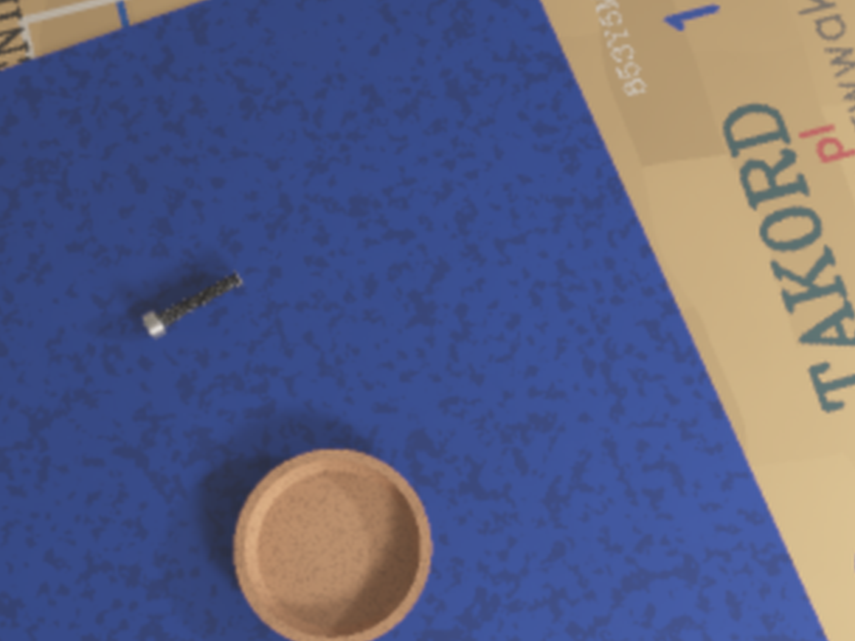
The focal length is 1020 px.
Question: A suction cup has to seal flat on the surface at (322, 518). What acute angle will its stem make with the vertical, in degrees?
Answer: 0

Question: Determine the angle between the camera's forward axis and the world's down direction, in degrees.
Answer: 15

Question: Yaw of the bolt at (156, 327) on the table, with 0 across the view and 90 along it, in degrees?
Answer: 31

